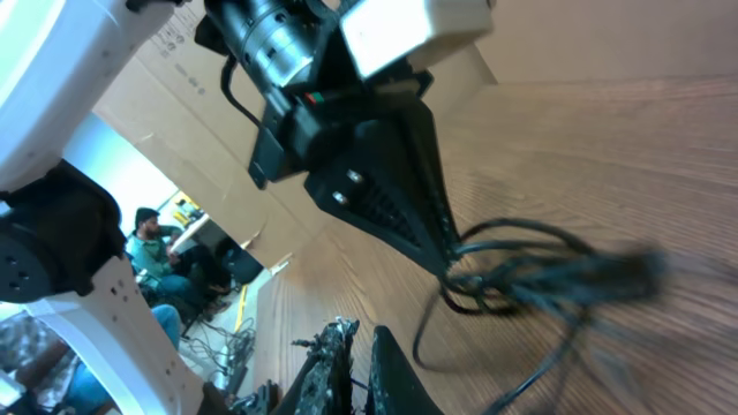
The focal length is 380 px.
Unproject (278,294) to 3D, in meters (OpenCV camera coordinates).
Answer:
(-0.205, 0.208, 0.874)

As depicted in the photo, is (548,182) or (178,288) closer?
(548,182)

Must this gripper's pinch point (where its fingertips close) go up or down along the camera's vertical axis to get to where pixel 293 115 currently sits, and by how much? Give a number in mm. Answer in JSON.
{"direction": "up", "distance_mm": 73}

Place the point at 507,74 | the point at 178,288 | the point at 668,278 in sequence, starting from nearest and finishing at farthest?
the point at 668,278
the point at 507,74
the point at 178,288

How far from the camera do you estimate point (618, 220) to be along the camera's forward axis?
40.8 centimetres

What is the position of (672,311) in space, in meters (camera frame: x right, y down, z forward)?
(0.256, 0.089, 0.309)

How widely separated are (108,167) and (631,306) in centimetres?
411.0

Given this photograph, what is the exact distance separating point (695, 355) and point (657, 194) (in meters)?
0.187

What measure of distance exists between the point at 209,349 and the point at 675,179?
327.2 centimetres

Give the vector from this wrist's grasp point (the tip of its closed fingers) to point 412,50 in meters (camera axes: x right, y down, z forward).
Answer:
(0.016, -0.090, 0.036)

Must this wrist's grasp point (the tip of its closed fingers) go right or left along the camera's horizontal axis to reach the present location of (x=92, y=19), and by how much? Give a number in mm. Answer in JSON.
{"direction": "left", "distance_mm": 149}

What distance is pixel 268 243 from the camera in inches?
38.06

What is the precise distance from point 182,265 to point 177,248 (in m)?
0.173

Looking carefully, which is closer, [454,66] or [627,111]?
[627,111]

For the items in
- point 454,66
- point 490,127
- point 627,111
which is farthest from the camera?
point 454,66

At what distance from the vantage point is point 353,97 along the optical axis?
173 millimetres

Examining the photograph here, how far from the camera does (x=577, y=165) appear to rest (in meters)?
0.519

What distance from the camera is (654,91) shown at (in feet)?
1.722

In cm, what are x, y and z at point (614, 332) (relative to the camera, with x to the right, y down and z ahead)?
(22.0, 11.3, 32.9)

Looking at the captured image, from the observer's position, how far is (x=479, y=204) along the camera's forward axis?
23.83 inches

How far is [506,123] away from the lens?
74.5 centimetres

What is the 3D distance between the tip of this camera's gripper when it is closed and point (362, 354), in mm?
466

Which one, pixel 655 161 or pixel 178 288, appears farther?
pixel 178 288

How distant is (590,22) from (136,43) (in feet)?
2.024

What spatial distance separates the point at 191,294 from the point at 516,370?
3.584 metres

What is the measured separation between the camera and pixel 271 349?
2.309ft

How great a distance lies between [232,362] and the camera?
2.623 m
